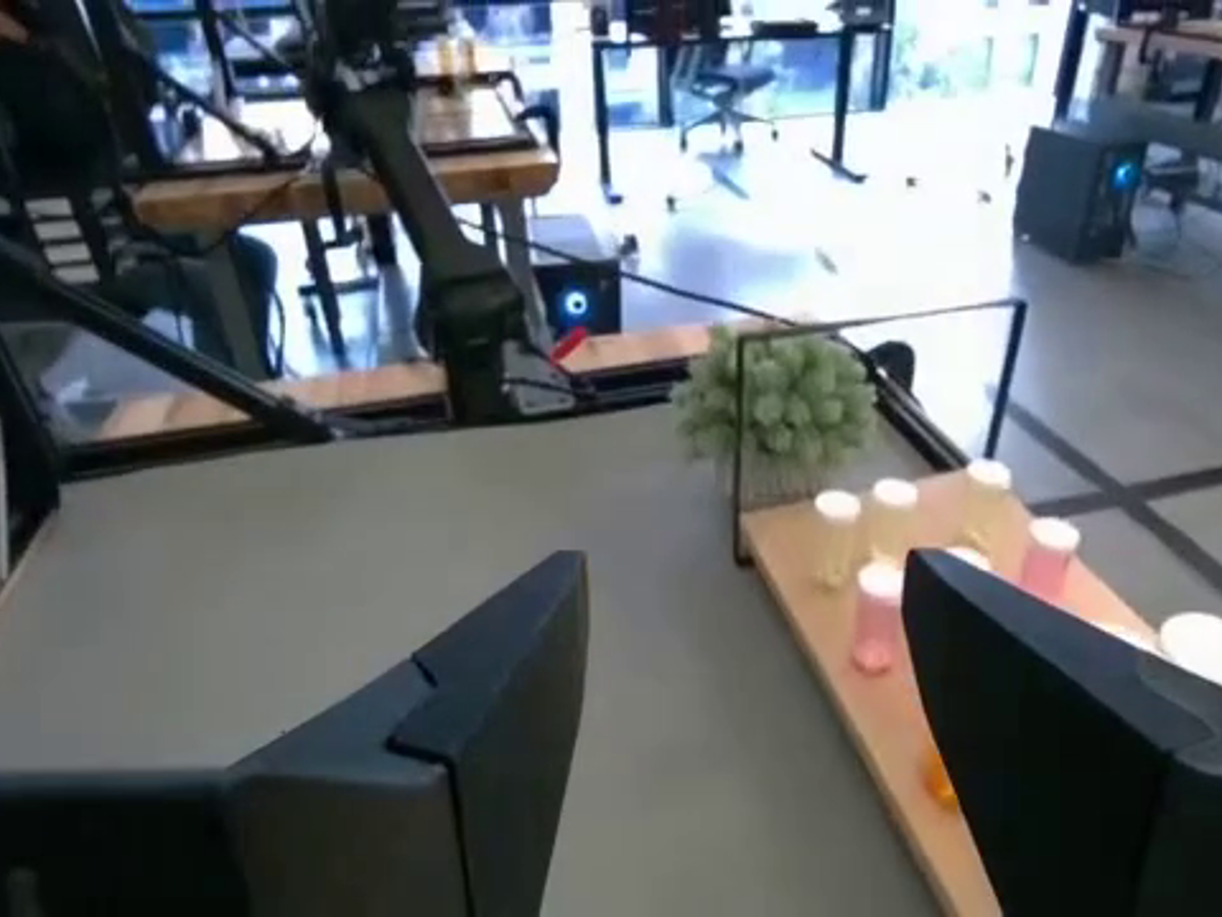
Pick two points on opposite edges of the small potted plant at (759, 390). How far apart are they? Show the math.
Real size ≈ 12.8 cm
Endpoints: (711, 342), (836, 467)
Apparent size = √((836 - 711)² + (467 - 342)²) = 177 px
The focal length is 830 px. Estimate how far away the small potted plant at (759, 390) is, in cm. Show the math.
Depth = focal length · real size / apparent size = 830 · 12.8 / 177 = 60.0 cm
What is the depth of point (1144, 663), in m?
0.07
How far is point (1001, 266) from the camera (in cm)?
336.5
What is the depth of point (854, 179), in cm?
427.5
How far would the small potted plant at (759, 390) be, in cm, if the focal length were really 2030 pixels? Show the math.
Depth = focal length · real size / apparent size = 2030 · 12.8 / 177 = 146.8 cm
